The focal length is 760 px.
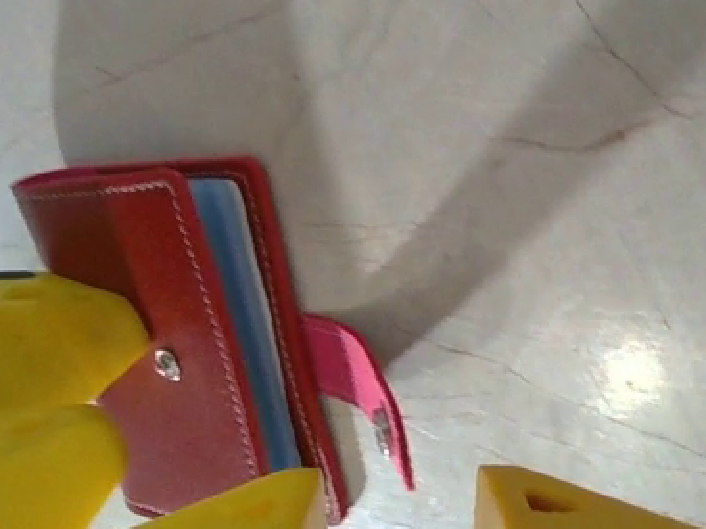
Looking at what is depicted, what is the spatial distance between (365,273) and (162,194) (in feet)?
0.17

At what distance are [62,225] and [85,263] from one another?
0.039 feet

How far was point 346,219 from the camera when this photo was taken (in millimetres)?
171

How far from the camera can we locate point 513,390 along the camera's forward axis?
0.17m

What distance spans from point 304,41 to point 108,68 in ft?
0.21

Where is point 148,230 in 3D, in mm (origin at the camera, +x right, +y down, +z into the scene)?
(-49, -8, 183)

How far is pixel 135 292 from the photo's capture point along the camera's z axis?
19.7 centimetres

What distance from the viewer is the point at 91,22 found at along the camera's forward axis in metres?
0.19

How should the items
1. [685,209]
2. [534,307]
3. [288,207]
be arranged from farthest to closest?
[288,207] → [534,307] → [685,209]

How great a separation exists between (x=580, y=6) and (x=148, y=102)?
0.11 metres

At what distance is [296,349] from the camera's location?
7.46 inches

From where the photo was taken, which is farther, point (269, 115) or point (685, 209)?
point (269, 115)

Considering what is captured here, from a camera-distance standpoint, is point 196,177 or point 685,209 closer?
point 685,209

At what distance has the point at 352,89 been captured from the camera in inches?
6.17

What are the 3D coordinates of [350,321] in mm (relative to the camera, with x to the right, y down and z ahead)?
(-1, 13, 183)

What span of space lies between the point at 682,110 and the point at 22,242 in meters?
0.20

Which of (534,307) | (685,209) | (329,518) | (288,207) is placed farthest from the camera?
(329,518)

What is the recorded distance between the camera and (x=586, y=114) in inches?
5.22

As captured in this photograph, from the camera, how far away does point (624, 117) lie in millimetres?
129

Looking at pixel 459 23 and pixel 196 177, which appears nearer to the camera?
pixel 459 23

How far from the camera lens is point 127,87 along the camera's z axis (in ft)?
0.63

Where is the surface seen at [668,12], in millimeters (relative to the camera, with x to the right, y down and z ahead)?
(52, -41, 119)

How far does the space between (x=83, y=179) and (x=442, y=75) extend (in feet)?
0.33
